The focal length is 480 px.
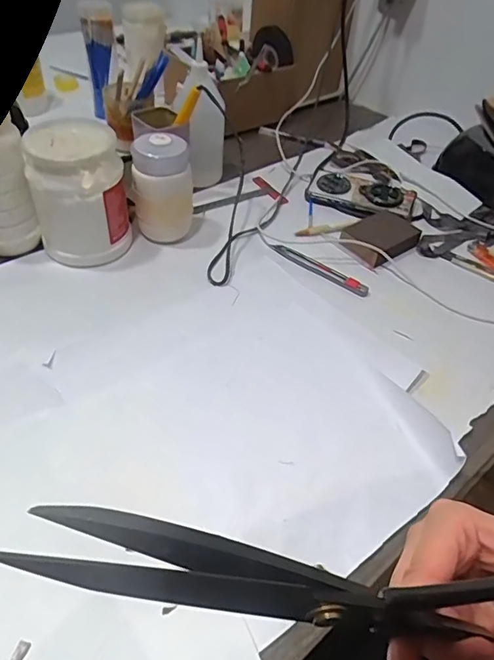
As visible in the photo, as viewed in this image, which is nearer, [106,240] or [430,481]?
[430,481]

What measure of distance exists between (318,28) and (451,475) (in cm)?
80.0

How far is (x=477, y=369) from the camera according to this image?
1.785ft

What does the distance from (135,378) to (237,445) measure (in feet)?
0.408

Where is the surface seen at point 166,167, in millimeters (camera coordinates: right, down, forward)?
(-103, -207, 616)

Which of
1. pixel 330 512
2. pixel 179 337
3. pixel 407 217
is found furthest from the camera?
pixel 407 217

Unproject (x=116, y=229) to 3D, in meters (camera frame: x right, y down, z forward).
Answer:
(-0.173, -0.133, 0.637)

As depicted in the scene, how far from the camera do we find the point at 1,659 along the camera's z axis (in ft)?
1.075

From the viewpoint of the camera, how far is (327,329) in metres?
0.574

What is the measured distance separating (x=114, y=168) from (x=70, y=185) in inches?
2.37

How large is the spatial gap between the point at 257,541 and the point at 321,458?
10.0cm

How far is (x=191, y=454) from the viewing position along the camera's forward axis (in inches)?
17.62

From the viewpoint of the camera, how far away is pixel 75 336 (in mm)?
524

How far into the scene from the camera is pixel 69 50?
1191mm

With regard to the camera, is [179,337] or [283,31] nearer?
[179,337]

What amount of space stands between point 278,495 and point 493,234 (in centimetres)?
56.6

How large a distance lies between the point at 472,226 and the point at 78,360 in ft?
2.081

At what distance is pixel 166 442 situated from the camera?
0.452 m

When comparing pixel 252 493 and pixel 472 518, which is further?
pixel 252 493

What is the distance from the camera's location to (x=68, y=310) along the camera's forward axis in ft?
1.813

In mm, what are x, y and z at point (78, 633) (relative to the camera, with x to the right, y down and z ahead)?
(-118, 212, 338)

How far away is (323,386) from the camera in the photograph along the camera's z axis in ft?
1.661

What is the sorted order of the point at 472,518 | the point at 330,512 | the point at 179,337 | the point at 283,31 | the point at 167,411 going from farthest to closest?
the point at 283,31 → the point at 179,337 → the point at 167,411 → the point at 330,512 → the point at 472,518
